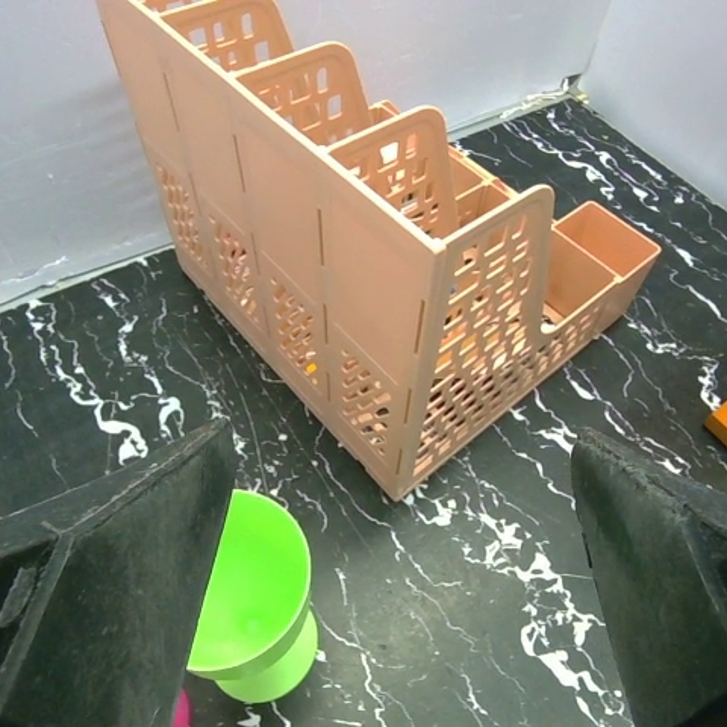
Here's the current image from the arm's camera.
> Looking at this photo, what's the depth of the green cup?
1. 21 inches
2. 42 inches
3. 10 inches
3
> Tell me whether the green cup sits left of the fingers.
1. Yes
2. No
1
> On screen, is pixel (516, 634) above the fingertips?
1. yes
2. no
2
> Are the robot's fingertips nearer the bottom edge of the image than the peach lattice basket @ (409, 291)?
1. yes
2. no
1
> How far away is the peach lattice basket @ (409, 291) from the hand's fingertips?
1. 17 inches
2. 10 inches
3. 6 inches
3
